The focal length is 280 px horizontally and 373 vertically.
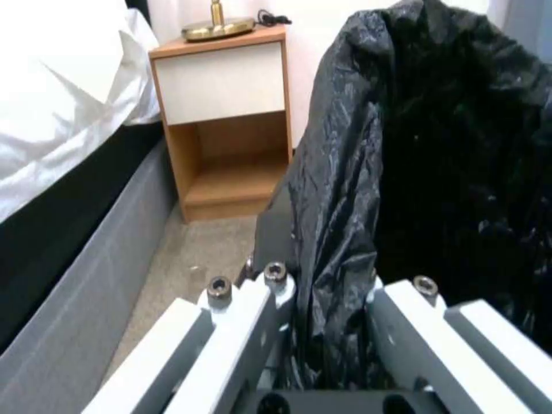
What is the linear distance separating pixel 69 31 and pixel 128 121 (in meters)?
0.311

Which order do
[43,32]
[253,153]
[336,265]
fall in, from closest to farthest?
[336,265], [43,32], [253,153]

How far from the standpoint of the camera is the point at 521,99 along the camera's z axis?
0.463ft

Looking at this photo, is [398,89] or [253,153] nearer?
[398,89]

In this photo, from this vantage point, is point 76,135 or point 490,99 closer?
point 490,99

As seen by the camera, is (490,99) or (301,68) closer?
(490,99)

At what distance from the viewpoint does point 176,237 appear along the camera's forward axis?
0.966m

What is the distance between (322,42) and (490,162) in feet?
3.386

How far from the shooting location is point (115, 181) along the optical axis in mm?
767

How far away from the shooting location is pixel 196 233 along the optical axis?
97.3 cm

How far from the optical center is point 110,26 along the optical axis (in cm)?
53.3

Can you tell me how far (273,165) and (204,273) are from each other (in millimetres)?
447

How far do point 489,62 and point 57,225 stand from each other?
2.284 feet

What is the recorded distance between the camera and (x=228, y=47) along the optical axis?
780 mm

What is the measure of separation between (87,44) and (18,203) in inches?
9.64

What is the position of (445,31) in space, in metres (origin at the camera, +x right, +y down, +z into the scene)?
(0.081, -0.062, 0.132)

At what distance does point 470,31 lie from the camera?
0.133 m

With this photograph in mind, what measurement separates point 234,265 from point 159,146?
0.458m

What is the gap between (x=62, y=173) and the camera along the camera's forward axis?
1.651 feet

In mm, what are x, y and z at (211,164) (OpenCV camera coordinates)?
(-265, -129, 1178)

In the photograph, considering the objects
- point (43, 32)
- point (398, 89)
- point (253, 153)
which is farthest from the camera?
point (253, 153)

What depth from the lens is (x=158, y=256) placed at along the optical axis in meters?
0.898

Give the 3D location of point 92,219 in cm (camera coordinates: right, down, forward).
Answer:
(-43.6, 2.6, 66.5)
